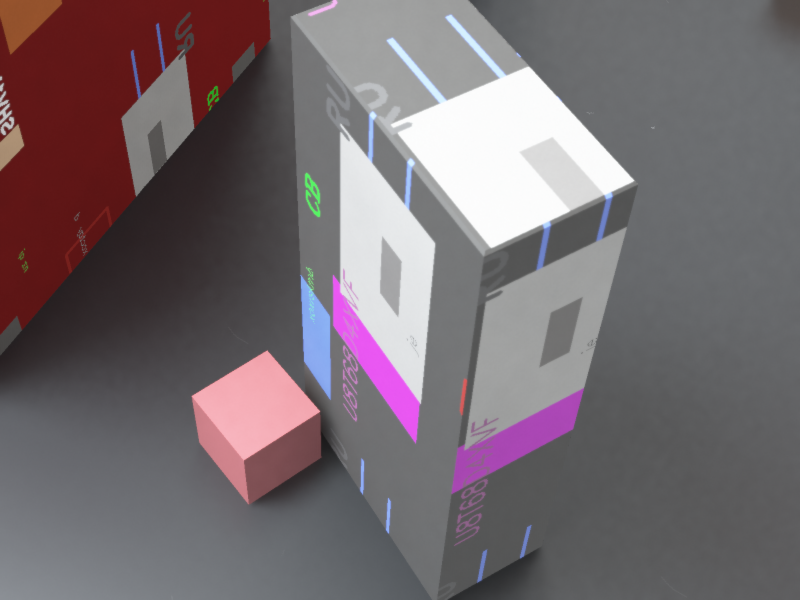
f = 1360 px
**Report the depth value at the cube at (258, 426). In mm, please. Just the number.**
431

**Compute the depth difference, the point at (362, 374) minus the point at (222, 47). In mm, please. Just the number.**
-144

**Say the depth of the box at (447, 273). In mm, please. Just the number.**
306

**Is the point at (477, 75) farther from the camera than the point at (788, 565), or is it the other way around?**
point at (788, 565)

